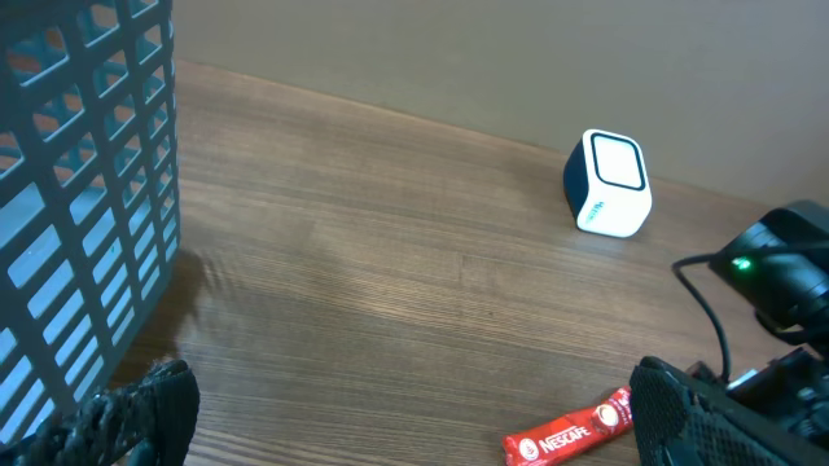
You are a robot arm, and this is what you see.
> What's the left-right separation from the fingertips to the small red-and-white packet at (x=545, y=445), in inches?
right by 4.0 in
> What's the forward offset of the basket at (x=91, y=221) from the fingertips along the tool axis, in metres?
0.109 m
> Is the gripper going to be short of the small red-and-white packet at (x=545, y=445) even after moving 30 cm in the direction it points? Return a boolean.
false
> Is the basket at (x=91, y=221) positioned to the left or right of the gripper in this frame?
left
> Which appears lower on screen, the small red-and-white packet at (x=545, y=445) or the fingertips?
the small red-and-white packet at (x=545, y=445)
